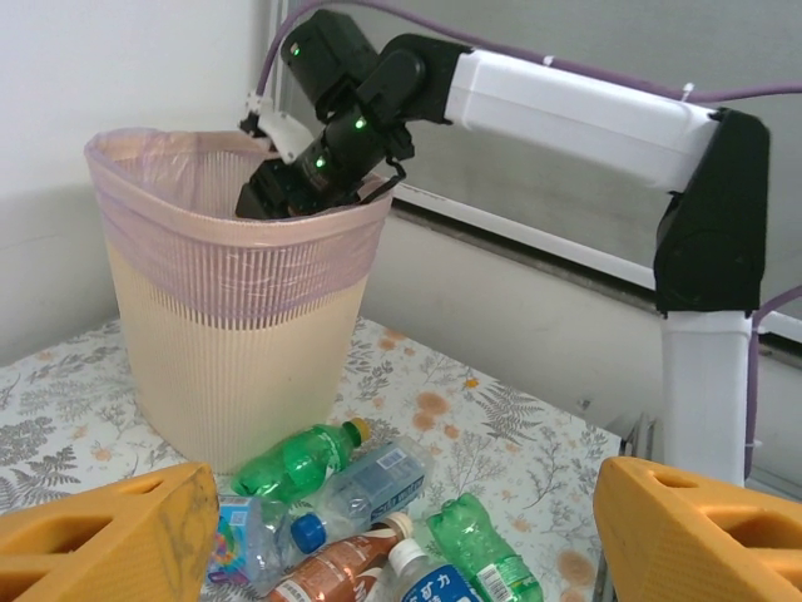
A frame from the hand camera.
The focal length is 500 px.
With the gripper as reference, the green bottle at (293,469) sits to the left.
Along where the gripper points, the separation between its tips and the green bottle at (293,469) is 30 cm.
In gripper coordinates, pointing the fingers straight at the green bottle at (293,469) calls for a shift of 11 cm to the left and 29 cm down.
